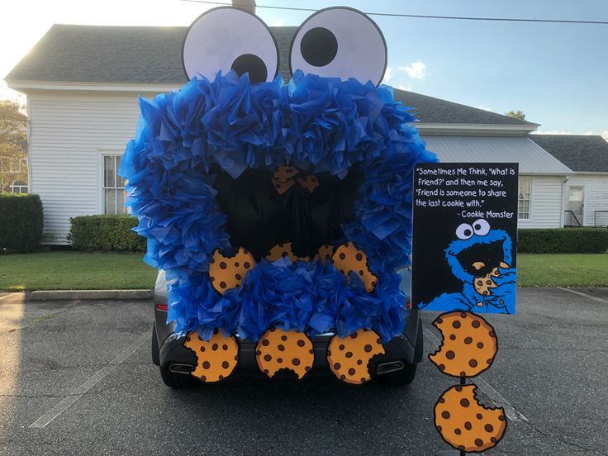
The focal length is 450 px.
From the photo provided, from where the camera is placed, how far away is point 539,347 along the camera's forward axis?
5.04 meters

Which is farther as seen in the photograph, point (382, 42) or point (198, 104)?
point (382, 42)

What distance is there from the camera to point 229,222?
347cm

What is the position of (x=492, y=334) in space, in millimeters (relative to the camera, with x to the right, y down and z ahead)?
(1059, 600, 2516)

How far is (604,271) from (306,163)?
407 inches

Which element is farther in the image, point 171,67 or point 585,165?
point 585,165

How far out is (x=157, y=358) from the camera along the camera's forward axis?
3650 mm

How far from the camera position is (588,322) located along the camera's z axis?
621 cm

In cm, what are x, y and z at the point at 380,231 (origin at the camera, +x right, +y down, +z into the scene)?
(49, 2, 288)

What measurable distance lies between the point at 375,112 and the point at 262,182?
3.89 ft

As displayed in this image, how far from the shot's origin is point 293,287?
2932 mm

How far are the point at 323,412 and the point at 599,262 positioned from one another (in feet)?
38.8

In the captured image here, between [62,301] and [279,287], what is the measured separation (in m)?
5.68

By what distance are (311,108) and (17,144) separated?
31.1 m

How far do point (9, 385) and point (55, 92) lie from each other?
439 inches

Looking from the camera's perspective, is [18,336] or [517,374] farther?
[18,336]

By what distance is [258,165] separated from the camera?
9.45 ft

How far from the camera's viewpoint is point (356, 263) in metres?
3.04

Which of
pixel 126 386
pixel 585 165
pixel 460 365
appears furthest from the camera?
pixel 585 165

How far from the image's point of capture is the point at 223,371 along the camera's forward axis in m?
2.84

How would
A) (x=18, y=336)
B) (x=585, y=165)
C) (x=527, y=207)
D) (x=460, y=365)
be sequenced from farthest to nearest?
(x=585, y=165) → (x=527, y=207) → (x=18, y=336) → (x=460, y=365)

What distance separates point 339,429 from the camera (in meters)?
3.09

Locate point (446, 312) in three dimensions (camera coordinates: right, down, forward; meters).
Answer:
(0.82, 0.49, 2.59)
